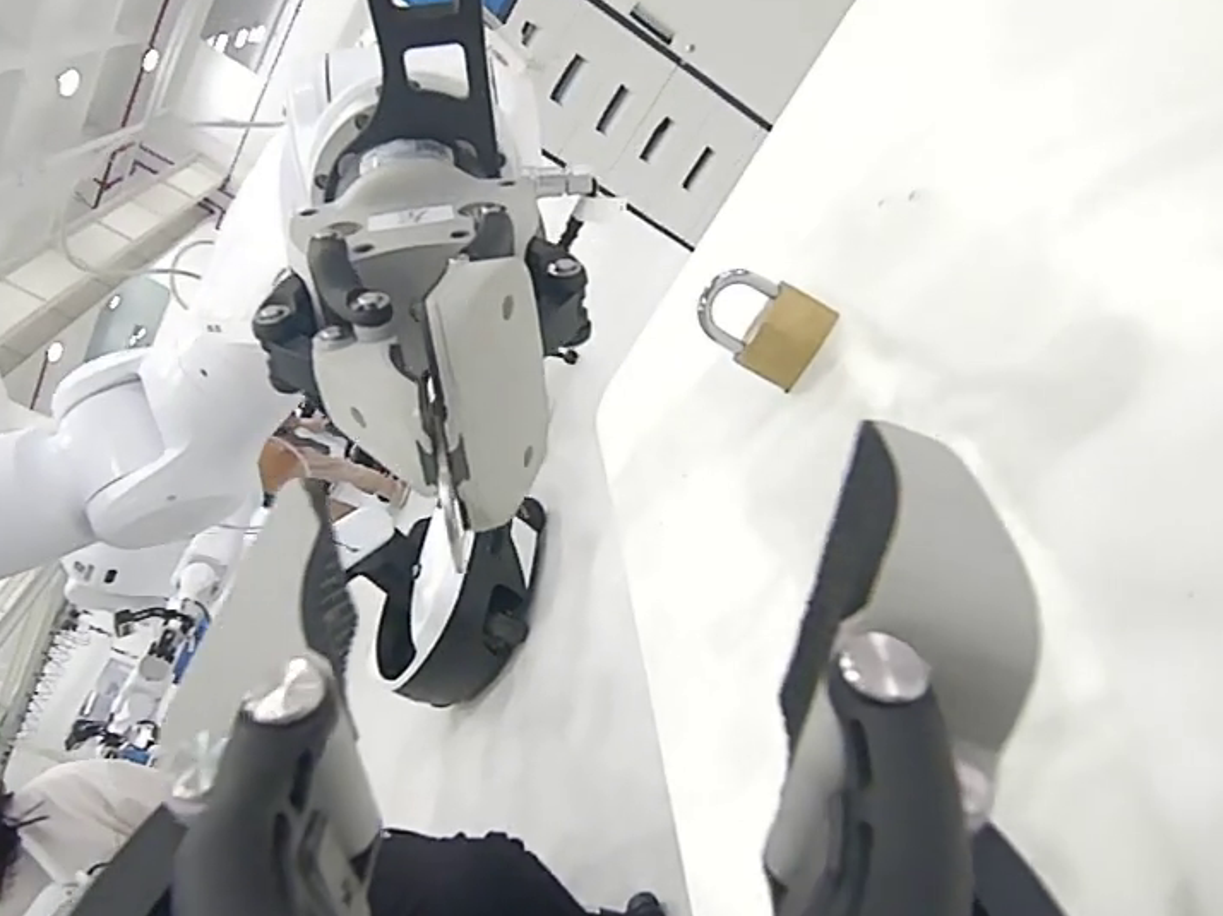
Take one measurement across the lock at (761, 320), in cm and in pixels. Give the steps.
Real size ≈ 4.3 cm
Opposite edges: (737, 362), (784, 283)
Size in the image = sqrt((784 - 737)^2 + (362 - 283)^2) = 92 px
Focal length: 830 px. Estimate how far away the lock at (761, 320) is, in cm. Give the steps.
Depth = focal length * real size / size in the image = 830 * 4.3 / 92 = 38.8 cm
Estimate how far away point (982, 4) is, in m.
0.386
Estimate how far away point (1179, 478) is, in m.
0.202
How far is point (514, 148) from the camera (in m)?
0.290
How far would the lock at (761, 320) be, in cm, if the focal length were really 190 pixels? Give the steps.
Depth = focal length * real size / size in the image = 190 * 4.3 / 92 = 8.9 cm
